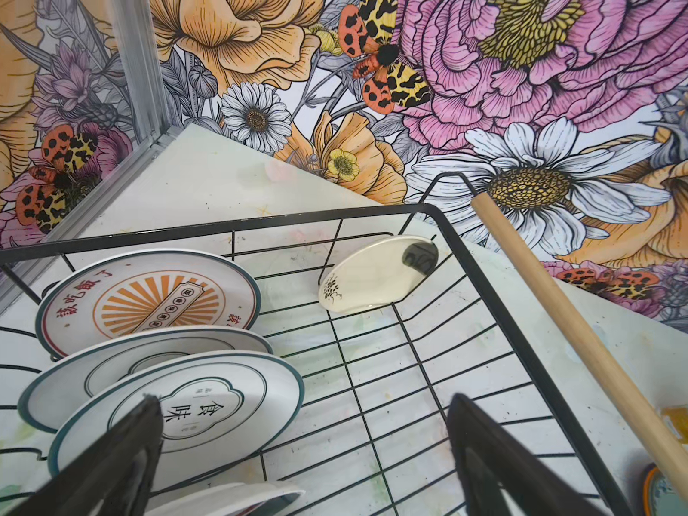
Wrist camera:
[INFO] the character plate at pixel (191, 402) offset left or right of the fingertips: 0.09 meters to the left.
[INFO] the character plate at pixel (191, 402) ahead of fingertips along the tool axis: 0.09 meters.
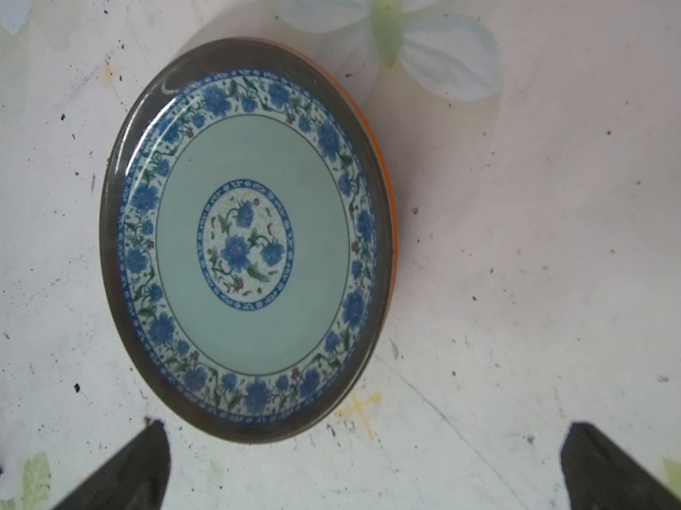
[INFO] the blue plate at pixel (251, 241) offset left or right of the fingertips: 0.05 meters to the left.
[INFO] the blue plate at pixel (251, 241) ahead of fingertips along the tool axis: 0.09 meters.
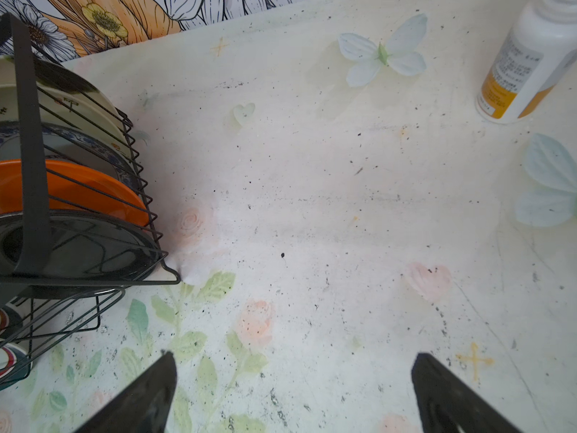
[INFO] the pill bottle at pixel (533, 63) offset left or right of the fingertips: 0.18 meters to the right.
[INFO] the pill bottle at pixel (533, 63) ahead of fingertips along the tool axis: 0.15 meters.
